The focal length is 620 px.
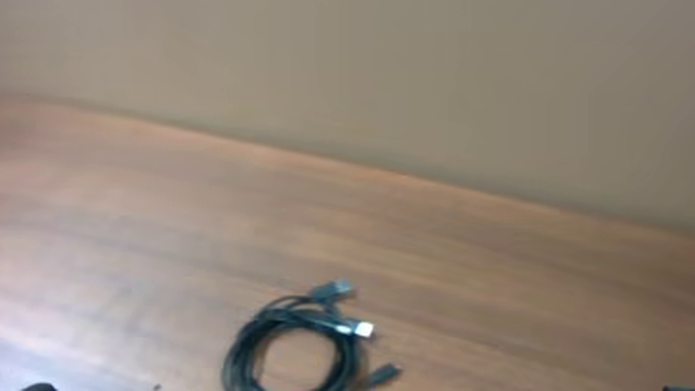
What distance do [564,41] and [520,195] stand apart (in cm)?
20.7

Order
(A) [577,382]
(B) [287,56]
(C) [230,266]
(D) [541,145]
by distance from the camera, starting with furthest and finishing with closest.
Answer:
(B) [287,56] > (D) [541,145] > (C) [230,266] > (A) [577,382]

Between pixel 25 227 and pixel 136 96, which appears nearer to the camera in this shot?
pixel 25 227

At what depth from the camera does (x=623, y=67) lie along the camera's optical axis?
0.629m

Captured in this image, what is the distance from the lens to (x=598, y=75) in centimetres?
64.2

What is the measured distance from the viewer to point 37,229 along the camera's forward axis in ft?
2.373

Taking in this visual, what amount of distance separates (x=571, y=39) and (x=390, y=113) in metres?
0.231

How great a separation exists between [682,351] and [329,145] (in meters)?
0.476

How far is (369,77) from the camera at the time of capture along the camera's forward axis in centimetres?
74.2

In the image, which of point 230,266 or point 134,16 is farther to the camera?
point 134,16

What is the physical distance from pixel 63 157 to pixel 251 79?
275 mm

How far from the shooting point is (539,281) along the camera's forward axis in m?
0.646

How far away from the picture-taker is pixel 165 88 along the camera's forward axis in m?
0.868

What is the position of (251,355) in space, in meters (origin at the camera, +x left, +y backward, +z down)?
(0.089, -0.578, 0.148)

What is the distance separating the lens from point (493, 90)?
69.5cm

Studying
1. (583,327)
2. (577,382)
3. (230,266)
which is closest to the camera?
(577,382)

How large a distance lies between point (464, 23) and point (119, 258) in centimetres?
45.3

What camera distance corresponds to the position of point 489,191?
0.765 m

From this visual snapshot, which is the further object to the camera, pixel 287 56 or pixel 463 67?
pixel 287 56

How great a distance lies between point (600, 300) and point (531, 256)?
0.282 ft

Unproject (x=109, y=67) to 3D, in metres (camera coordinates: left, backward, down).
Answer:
(0.334, -0.881, -0.180)

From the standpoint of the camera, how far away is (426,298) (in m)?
0.630

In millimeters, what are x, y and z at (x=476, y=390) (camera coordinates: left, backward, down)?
(-114, -545, 173)
